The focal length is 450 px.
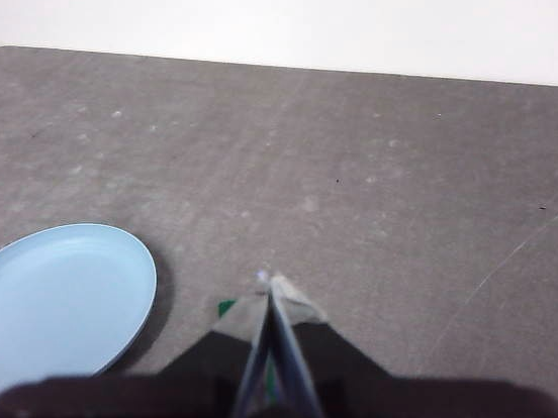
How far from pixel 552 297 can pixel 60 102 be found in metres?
0.74

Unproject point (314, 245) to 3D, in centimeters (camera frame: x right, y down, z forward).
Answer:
(3.8, 3.9, 48.7)

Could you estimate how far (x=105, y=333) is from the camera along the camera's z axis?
1.361 ft

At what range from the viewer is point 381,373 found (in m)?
0.08

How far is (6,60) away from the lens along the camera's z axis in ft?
2.93

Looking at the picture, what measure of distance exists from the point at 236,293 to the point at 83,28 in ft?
2.26

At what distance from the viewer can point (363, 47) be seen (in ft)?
2.44

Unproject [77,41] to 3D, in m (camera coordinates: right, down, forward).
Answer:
(-0.399, -0.332, 0.893)

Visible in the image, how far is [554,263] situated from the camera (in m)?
0.45

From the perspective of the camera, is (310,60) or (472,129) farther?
(310,60)

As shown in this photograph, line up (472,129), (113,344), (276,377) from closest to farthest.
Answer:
(276,377) < (113,344) < (472,129)

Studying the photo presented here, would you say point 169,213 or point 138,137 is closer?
point 169,213

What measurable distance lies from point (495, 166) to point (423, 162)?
8.5 centimetres

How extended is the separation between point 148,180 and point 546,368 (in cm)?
46.9

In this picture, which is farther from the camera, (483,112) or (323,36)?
(323,36)

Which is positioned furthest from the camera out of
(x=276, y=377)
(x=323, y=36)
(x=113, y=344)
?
(x=323, y=36)

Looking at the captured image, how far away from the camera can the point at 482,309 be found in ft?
1.37

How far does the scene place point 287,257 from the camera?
47.8 centimetres

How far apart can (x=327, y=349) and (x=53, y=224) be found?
52.4cm

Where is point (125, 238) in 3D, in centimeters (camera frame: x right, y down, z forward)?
(-16.3, 3.2, 48.3)

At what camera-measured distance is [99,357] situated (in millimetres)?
397

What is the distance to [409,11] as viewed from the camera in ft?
2.25

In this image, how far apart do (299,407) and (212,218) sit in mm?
446
